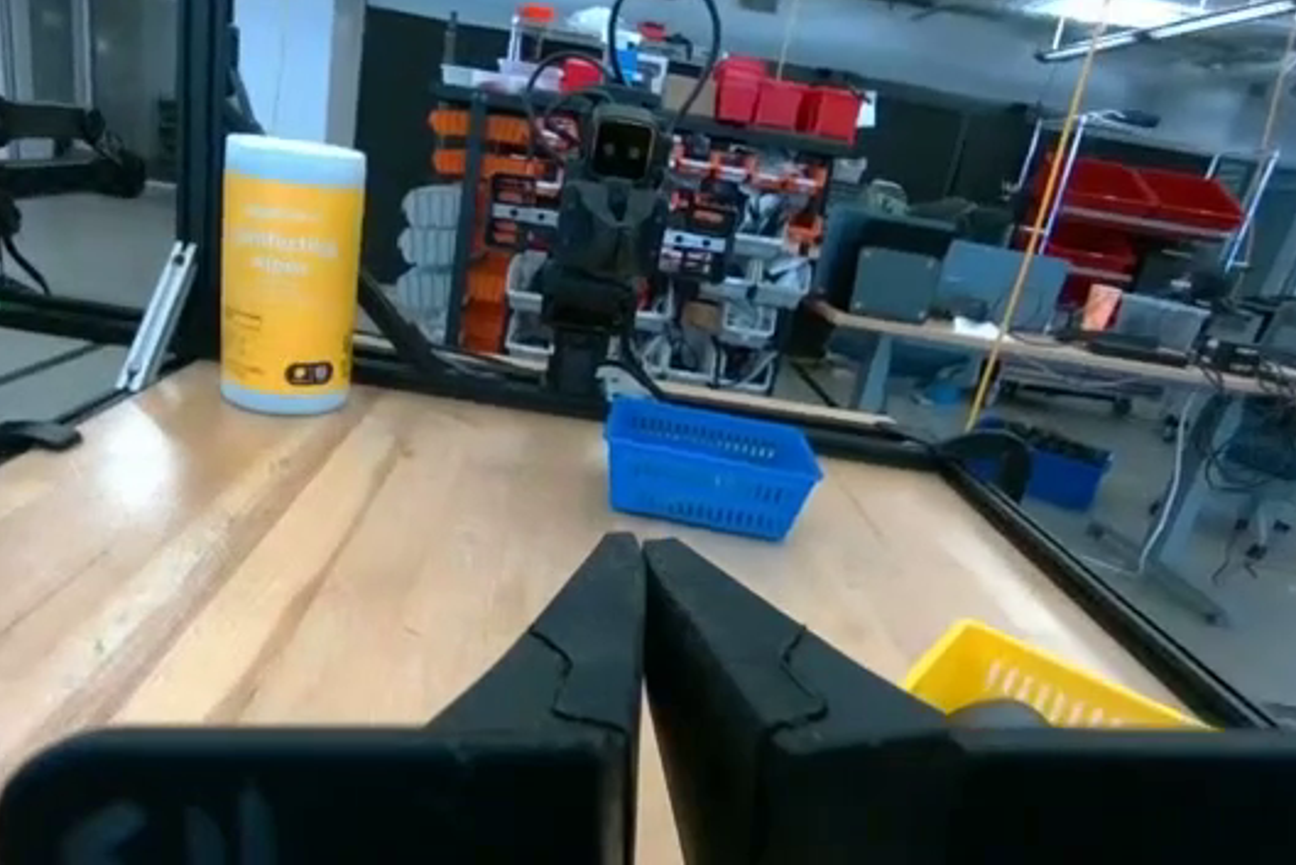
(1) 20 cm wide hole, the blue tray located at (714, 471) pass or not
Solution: yes
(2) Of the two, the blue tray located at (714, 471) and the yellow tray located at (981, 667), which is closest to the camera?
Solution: the yellow tray
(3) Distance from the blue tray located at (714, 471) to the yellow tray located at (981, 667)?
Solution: approx. 20.8 cm
